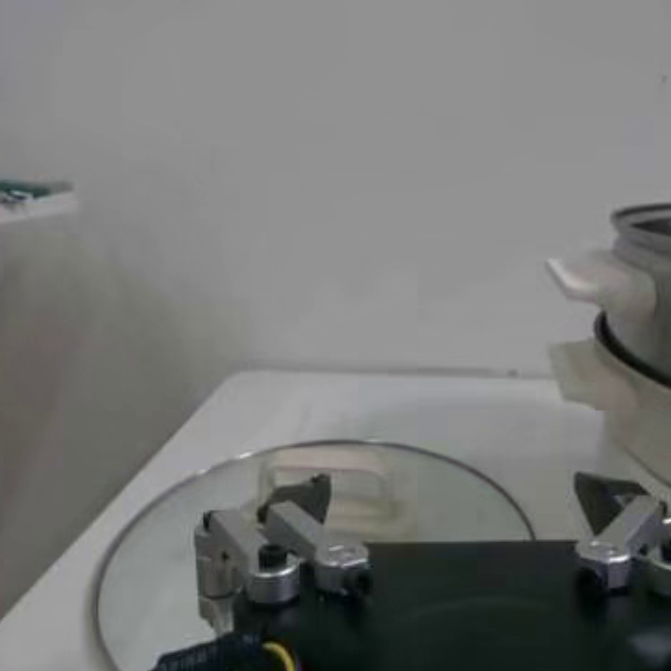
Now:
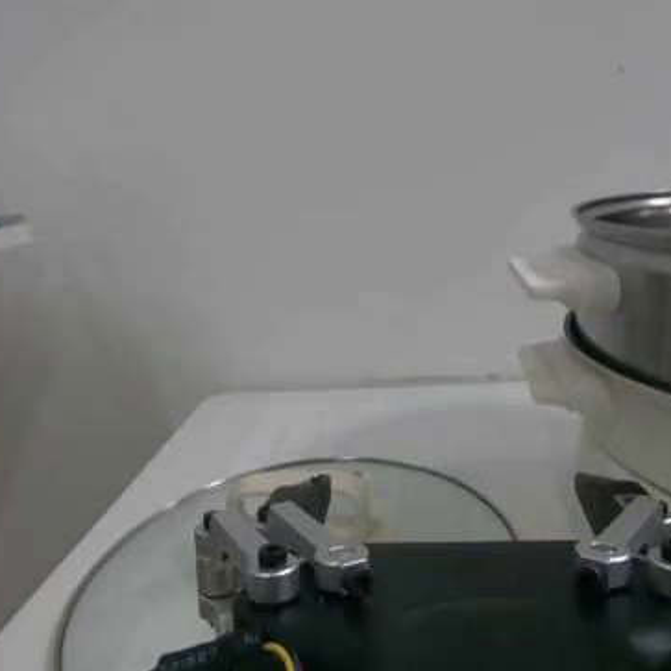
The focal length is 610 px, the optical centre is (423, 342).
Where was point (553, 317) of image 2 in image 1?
[585, 317]
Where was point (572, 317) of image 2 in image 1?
[602, 318]
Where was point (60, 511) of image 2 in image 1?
[84, 473]
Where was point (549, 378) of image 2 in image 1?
[578, 376]
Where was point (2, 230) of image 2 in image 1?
[53, 197]
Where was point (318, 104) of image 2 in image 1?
[362, 94]
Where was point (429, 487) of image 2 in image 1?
[448, 475]
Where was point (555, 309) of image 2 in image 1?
[588, 310]
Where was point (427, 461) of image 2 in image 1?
[447, 450]
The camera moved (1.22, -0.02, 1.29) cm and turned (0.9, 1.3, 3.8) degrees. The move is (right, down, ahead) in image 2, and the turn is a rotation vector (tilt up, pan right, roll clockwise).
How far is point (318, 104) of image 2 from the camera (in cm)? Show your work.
Match in image 1: (362, 94)
Lens distortion: small
Without the rotation = (362, 94) rotated by (-0.9, -1.3, -3.8) degrees = (332, 109)
Disparity in x = 332 - 318 = 14 px
Pixels from centre = 332 - 423 = -91 px
Depth = (focal length · move right - pixels from centre · move ahead) / disparity = (610 · 1.22 - (-91) · 1.29) / 14 = (744.2 - (-117.39)) / 14 = 861.59 / 14 = 61.5 cm
